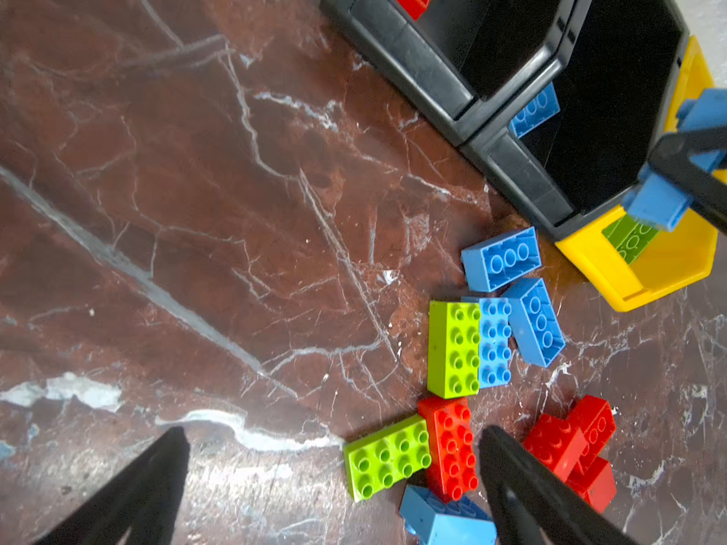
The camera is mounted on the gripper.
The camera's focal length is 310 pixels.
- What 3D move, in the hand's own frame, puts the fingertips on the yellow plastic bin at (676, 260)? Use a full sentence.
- Move the gripper 310 mm right, 28 mm down and 187 mm forward.
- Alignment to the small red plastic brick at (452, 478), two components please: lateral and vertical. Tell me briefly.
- Shift it 85 mm right and 136 mm down.
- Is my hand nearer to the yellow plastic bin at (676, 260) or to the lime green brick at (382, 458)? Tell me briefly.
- Closest is the lime green brick.
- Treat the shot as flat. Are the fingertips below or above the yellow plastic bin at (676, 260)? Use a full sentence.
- The fingertips appear below the yellow plastic bin at (676, 260) in the shot.
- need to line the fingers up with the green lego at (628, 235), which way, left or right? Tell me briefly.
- From what I can see, right.
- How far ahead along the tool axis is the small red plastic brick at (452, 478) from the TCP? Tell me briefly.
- Approximately 71 mm.
